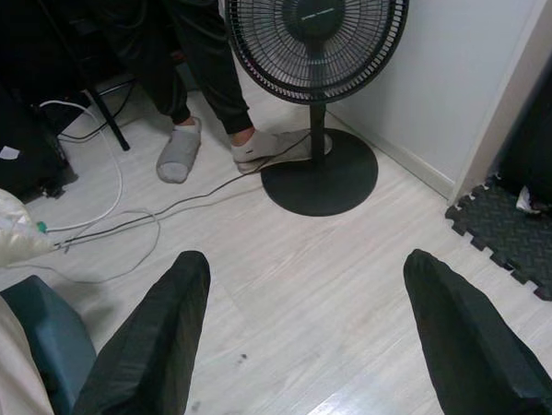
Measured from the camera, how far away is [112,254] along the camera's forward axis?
0.963 m

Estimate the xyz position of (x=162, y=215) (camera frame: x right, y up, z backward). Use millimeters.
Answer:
(-307, -21, -1024)

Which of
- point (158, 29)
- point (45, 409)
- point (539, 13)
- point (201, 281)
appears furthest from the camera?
point (158, 29)

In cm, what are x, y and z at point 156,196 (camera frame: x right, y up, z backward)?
(-33.7, 3.0, -106.5)

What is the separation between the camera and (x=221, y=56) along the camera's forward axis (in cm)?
89.9

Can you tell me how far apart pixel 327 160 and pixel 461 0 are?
489mm

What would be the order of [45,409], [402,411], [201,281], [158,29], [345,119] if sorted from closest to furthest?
1. [201,281]
2. [45,409]
3. [402,411]
4. [158,29]
5. [345,119]

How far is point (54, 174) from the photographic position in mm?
1068

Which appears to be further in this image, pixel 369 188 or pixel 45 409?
pixel 369 188

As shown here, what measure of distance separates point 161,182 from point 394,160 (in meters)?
0.665

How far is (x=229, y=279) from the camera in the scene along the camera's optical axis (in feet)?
2.905

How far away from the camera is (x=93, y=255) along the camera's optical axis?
967 mm

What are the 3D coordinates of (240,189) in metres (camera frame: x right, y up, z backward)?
(-0.097, 0.050, -1.047)

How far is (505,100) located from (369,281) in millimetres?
451

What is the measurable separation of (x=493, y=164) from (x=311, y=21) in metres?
0.562

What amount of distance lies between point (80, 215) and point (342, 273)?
733 millimetres

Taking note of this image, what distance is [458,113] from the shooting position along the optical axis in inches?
31.05

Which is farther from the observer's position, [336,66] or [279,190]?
[279,190]

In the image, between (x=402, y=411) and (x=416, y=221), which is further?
(x=416, y=221)

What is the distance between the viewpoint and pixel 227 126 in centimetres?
101.0

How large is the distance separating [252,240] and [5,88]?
0.675 meters

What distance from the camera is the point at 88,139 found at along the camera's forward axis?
1.241 m

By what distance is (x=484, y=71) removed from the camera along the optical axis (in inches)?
27.27
